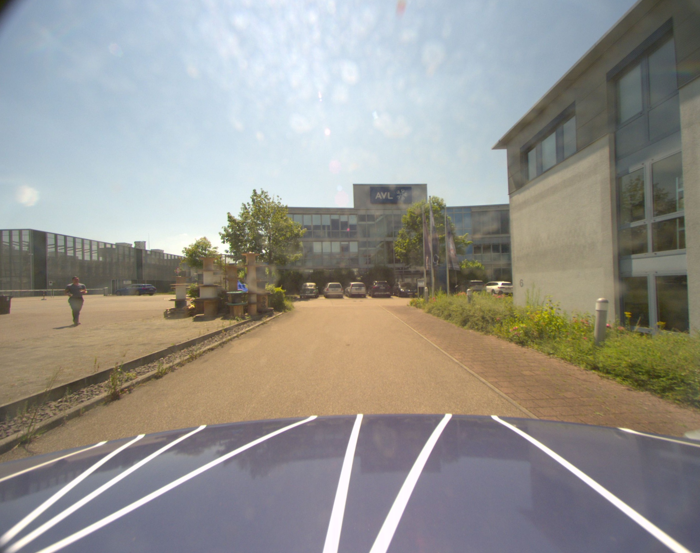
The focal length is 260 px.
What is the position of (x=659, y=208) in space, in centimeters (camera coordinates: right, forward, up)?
(999, 805, 217)

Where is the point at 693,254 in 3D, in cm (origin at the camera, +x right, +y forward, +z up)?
(842, 607, 54)

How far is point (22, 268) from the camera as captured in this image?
1443 inches

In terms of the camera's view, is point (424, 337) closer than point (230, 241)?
Yes

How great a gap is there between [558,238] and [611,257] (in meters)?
2.46

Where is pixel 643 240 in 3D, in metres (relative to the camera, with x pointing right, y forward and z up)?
(9.24, 7.86, 1.14)

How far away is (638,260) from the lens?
748 centimetres

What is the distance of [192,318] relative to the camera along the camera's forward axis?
1201 cm

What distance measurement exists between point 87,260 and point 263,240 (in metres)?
40.3

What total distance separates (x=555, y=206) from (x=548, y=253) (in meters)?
1.96

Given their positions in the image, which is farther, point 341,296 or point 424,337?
point 341,296

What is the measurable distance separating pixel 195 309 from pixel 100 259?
1921 inches

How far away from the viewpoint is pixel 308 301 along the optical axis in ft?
73.5

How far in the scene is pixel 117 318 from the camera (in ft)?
41.1

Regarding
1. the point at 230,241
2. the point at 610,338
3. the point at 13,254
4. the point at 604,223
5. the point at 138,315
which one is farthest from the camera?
the point at 13,254

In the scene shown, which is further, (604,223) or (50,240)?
(50,240)

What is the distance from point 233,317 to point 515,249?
1447 centimetres

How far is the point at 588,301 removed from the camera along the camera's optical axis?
9.03m

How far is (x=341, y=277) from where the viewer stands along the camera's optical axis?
100 ft

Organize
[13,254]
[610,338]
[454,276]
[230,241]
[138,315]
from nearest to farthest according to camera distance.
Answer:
[610,338], [138,315], [230,241], [454,276], [13,254]

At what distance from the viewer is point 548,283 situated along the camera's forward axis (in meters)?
11.1

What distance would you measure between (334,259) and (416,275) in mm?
11383

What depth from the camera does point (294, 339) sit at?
7.96 m
